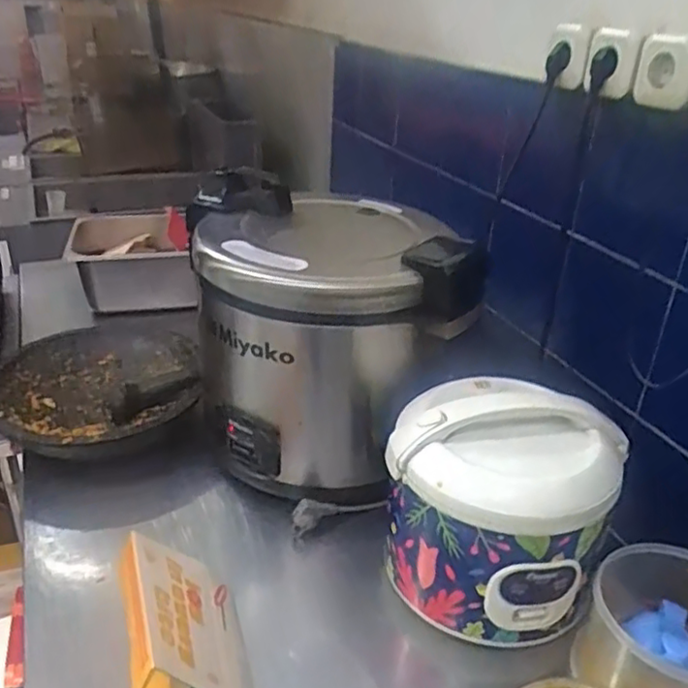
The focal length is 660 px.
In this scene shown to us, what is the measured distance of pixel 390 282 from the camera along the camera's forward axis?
0.809 meters

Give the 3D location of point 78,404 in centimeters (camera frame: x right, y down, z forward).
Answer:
(-44.5, 10.2, 110.6)

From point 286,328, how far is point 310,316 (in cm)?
3.4

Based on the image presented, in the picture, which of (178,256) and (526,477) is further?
(178,256)

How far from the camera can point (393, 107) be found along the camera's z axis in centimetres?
155.8

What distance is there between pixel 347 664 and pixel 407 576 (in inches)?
6.34

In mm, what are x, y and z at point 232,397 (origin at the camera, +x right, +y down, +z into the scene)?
(-162, 78, 953)

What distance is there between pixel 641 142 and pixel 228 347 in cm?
62.6

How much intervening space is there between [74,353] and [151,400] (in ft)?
0.663

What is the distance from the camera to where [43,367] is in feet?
3.800

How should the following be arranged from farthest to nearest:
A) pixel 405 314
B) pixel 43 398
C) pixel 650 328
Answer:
1. pixel 43 398
2. pixel 650 328
3. pixel 405 314

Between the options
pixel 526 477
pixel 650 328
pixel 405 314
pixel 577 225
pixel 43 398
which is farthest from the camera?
pixel 43 398

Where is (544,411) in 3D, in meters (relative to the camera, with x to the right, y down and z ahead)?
(0.229, 0.077, 0.753)

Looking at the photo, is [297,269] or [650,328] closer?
[297,269]

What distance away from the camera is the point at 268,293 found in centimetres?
81.4

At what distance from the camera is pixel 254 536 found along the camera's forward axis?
95.7cm

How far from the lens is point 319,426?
901mm

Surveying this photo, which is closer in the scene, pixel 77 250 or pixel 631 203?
pixel 631 203

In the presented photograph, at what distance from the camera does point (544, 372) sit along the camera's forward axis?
1119 mm

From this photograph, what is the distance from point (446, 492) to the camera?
2.265 feet

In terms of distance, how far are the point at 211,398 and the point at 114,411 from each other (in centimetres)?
16.9

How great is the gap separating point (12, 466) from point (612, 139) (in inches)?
42.99

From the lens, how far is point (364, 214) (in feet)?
3.460
